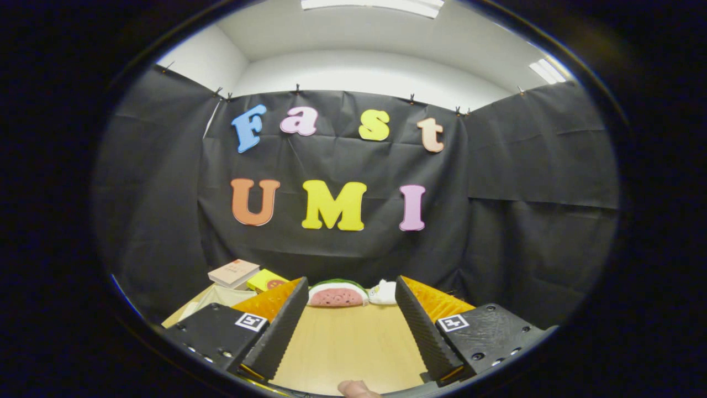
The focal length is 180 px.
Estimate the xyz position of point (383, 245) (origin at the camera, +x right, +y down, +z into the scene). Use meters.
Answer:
(0.146, 0.284, 1.014)

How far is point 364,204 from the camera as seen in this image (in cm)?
102.9

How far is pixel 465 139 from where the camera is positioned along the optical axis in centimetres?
112.1

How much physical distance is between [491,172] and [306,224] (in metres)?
1.22

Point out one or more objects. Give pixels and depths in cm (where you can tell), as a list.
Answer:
- pale wooden worktop [348, 349]
- watermelon-slice toy [337, 293]: 66.8 cm

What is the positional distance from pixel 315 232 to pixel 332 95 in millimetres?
1064

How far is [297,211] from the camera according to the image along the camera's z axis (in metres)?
0.96

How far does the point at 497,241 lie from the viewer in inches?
32.49

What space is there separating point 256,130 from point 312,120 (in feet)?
1.27

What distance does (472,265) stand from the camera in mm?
980

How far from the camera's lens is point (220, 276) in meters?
0.55

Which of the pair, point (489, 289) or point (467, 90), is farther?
point (467, 90)

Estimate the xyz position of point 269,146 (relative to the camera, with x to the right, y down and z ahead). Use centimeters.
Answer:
(-54.9, -40.2, 95.0)

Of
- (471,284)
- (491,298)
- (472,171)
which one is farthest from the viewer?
(472,171)

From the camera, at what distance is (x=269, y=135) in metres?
0.95

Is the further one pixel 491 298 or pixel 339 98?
pixel 339 98

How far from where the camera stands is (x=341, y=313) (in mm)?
606

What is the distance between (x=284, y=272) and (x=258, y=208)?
0.46 metres
